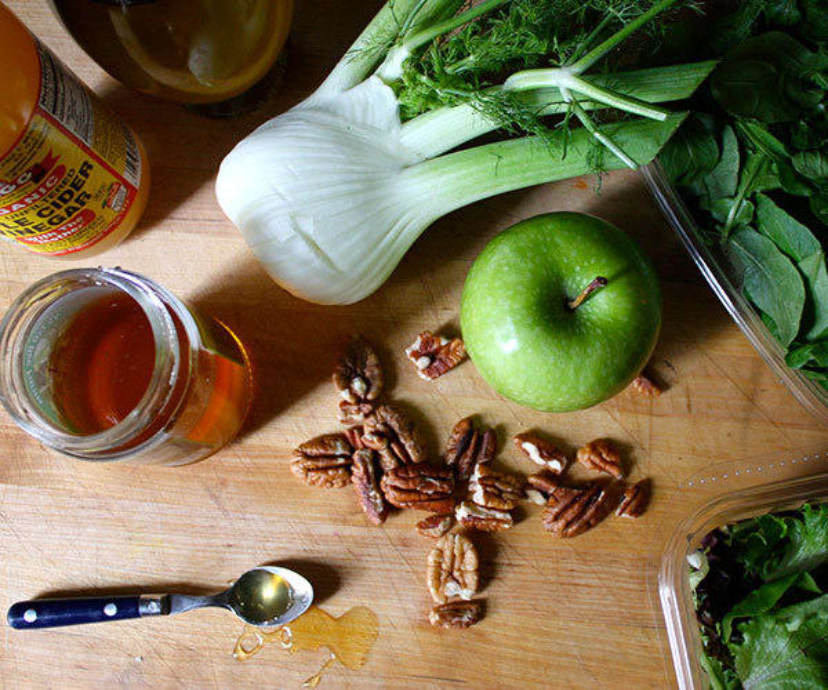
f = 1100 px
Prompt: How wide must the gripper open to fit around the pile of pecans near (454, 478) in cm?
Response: 14.5 centimeters.

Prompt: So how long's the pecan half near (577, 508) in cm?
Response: 3.3 centimeters.

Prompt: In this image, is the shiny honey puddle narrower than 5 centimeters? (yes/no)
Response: Yes.

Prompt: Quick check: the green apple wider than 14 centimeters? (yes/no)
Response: No.

